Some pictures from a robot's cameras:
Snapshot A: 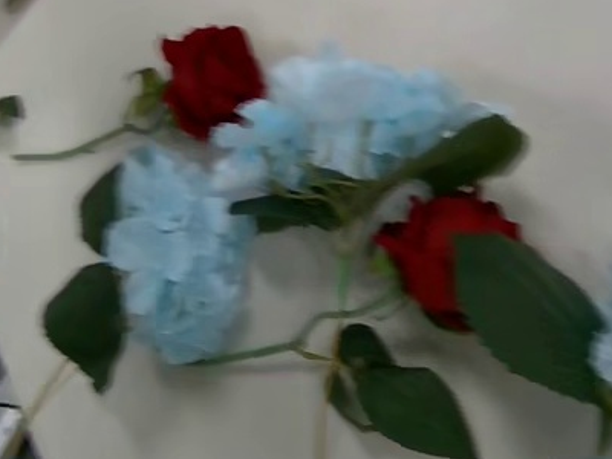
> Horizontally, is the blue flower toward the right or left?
Left
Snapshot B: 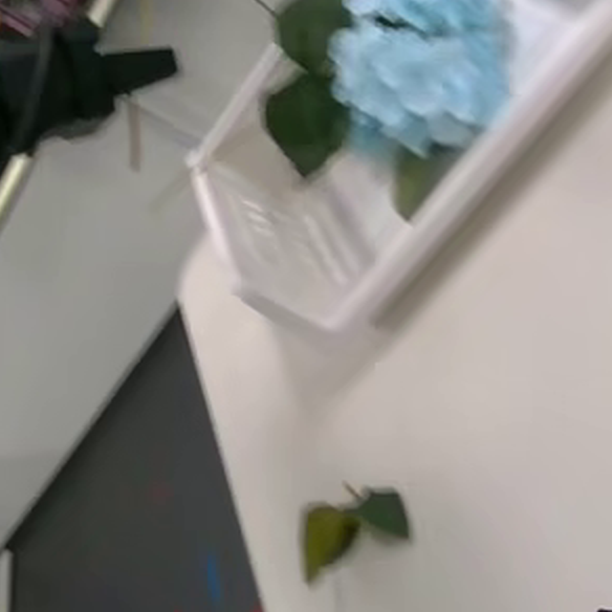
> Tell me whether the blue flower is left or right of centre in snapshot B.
Right
